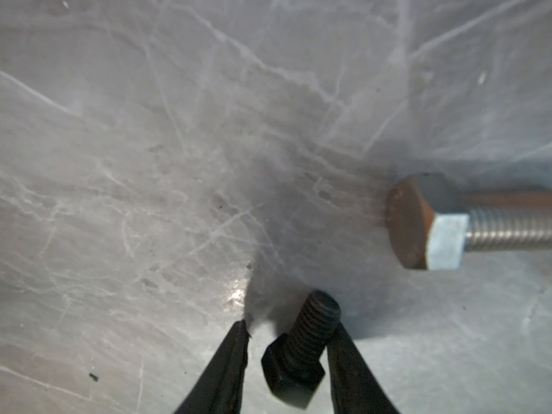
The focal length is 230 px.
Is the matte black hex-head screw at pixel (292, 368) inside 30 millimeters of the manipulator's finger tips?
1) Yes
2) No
1) Yes
